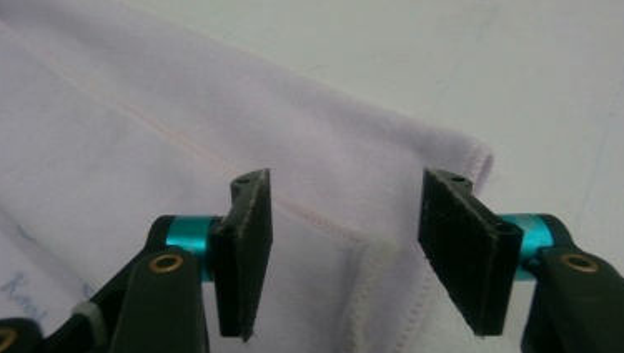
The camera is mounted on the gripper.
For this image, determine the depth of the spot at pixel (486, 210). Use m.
Approx. 0.079 m
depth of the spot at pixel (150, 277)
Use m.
Approx. 0.064 m
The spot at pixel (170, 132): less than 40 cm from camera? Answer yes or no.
Yes
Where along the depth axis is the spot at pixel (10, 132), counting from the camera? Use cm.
Approx. 19.7 cm
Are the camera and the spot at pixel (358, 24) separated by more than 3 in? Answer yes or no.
Yes
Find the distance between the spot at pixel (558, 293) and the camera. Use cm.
Approx. 5.9 cm
